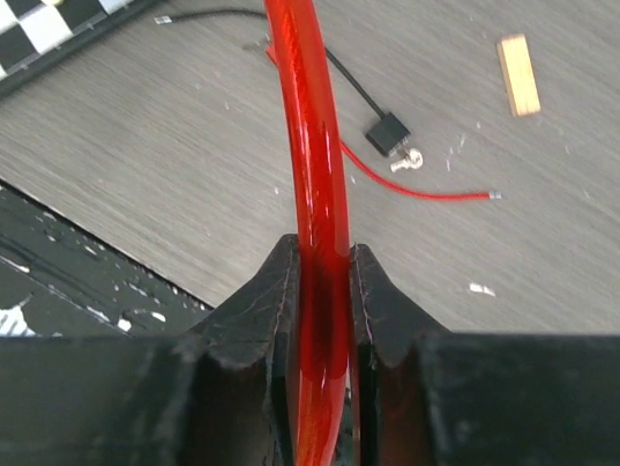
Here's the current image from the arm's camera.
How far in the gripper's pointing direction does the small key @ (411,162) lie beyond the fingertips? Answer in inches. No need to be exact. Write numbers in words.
ten inches
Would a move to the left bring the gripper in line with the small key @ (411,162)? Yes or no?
no
